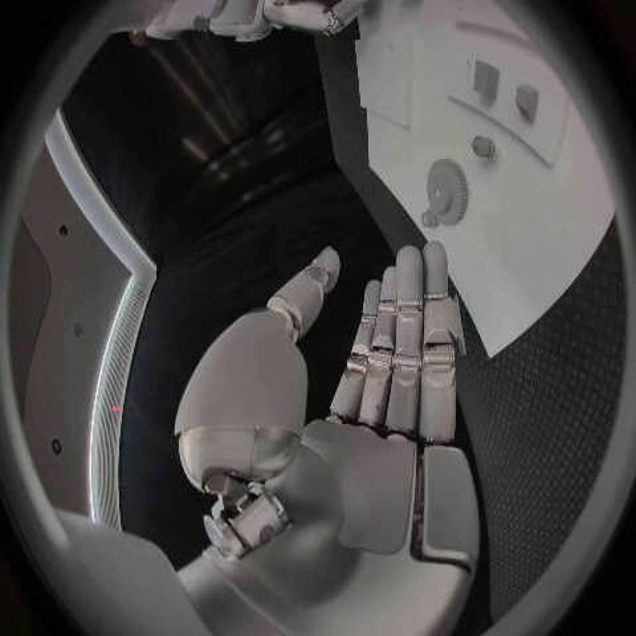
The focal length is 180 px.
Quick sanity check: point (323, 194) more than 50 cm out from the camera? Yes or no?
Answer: yes
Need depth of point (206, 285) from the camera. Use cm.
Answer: 102.4 cm
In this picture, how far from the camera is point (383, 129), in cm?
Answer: 24.1 cm
